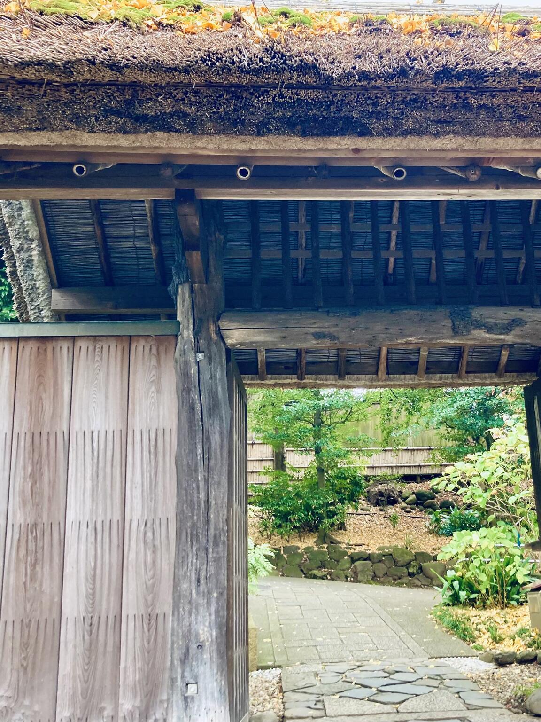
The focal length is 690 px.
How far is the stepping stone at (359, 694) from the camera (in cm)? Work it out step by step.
Edge pixels: (341, 692), (372, 694)
Real size ≈ 25.5 cm
Size in pixels = √((372 − 341)² + (694 − 692)²) = 31 px
Depth = focal length × real size / size in pixels = 690 × 25.5 / 31 = 567.6 cm
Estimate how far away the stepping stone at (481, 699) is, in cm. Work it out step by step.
Edge pixels: (458, 692), (504, 706)
Real size ≈ 37.4 cm
Size in pixels = √((504 − 458)² + (706 − 692)²) = 48 px
Depth = focal length × real size / size in pixels = 690 × 37.4 / 48 = 537.6 cm
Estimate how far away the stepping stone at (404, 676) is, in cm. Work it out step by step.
Edge pixels: (391, 677), (421, 678)
Real size ≈ 26.8 cm
Size in pixels = √((421 − 391)² + (678 − 677)²) = 30 px
Depth = focal length × real size / size in pixels = 690 × 26.8 / 30 = 616.4 cm
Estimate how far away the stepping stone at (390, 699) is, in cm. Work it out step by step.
Edge pixels: (368, 698), (409, 698)
Real size ≈ 32.3 cm
Size in pixels = 409 − 368 = 41 px
Depth = focal length × real size / size in pixels = 690 × 32.3 / 41 = 543.6 cm
